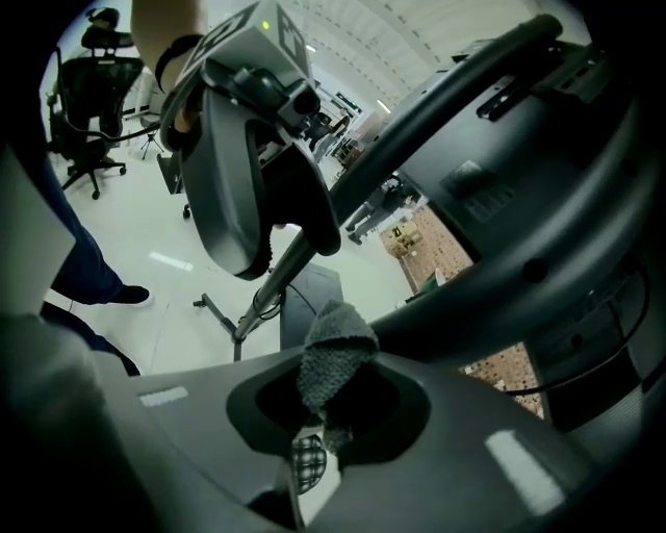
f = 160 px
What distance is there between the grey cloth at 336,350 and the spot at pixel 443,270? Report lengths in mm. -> about 3289 mm
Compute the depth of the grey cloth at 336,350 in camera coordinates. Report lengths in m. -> about 0.074 m
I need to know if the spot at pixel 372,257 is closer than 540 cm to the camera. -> yes
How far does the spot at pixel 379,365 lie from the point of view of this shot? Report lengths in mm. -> about 70 mm
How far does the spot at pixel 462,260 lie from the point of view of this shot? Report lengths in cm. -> about 239.9 cm
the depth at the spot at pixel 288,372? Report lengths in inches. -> about 2.6 in
